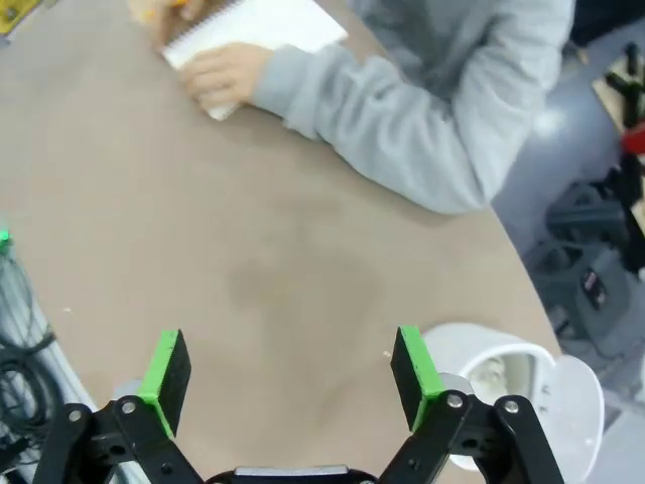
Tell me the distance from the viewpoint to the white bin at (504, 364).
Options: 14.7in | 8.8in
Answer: 14.7in
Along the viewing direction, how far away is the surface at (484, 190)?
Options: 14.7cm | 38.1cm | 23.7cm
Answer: 38.1cm
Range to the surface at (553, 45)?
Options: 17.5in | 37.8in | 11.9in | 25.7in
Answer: 11.9in
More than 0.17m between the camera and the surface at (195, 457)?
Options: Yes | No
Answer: Yes
